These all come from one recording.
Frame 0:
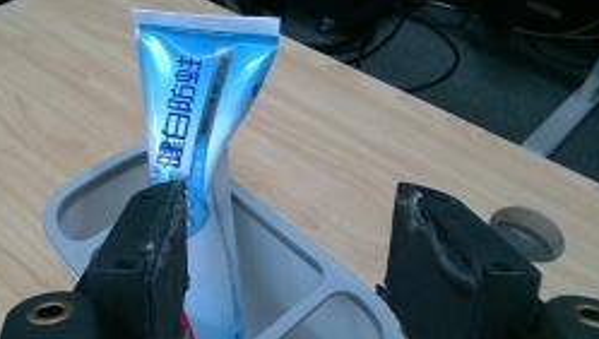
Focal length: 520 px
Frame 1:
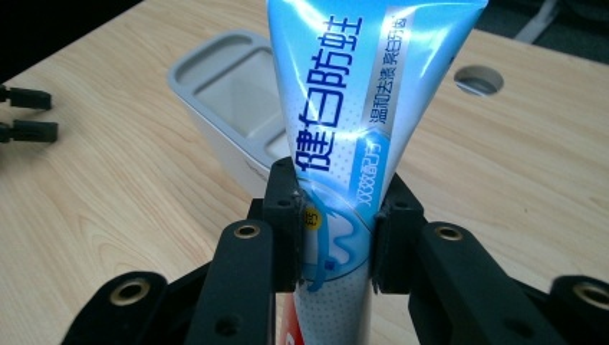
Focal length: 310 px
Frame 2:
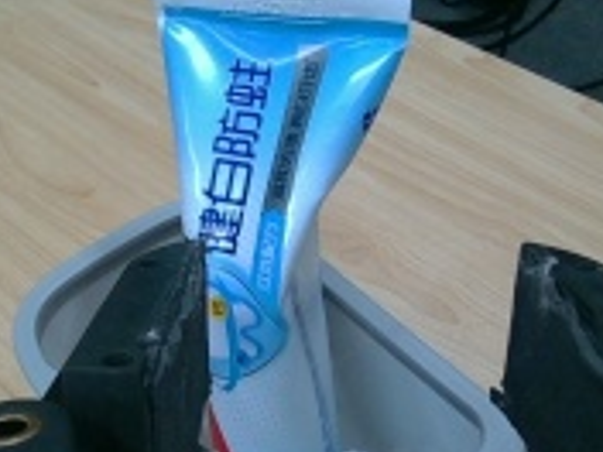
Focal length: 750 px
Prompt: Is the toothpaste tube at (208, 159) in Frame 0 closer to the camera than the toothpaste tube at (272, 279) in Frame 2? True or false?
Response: false

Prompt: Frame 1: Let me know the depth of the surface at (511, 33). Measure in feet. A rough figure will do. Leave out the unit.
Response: 4

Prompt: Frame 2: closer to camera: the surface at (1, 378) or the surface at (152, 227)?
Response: surface at (152, 227)

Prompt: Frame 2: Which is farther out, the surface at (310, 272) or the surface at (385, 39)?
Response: surface at (310, 272)

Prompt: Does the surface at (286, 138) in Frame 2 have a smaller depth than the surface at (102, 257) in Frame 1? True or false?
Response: true

